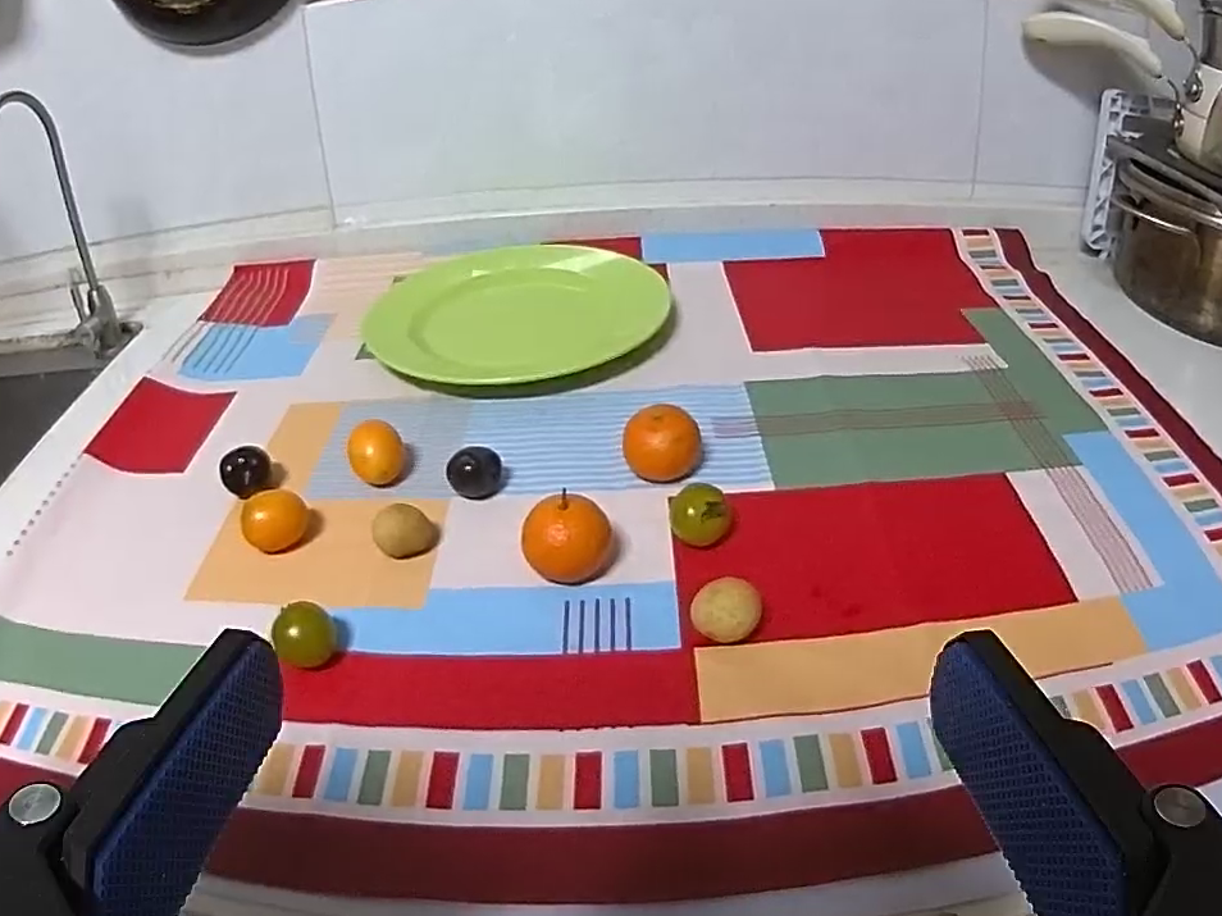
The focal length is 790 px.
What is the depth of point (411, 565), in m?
0.367
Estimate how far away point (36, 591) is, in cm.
34.3
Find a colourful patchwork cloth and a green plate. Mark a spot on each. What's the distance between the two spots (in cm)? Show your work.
Colourful patchwork cloth: at (904, 546), depth: about 35.8 cm
Green plate: at (516, 315), depth: about 58.1 cm
Difference across the image: about 25.0 cm
Depth difference = 58.1 - 35.8 = 22.3 cm
Straight-line distance = sqrt(difference across the image^2 + depth difference^2) = sqrt(25.0^2 + 22.3^2) = 33.5 cm
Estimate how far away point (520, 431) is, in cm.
46.0
